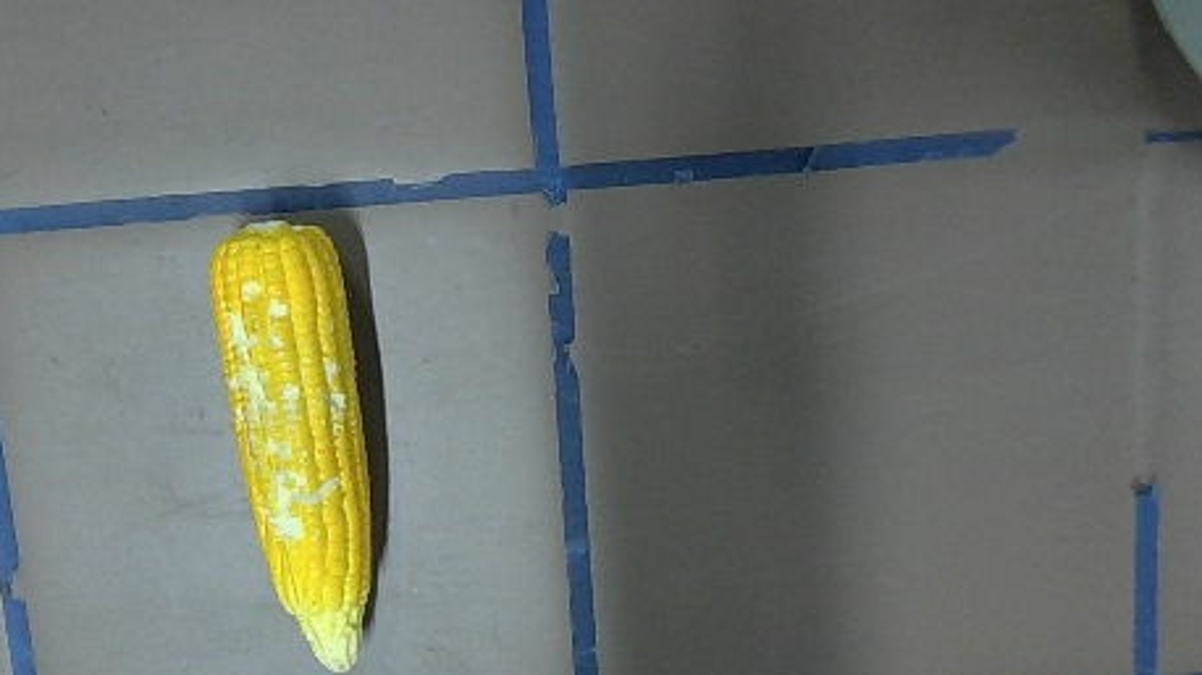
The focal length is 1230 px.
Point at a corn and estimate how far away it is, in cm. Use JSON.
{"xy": [276, 282], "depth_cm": 44.0}
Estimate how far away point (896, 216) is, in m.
0.480
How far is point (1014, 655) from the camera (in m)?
0.517
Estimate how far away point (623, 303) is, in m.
0.487
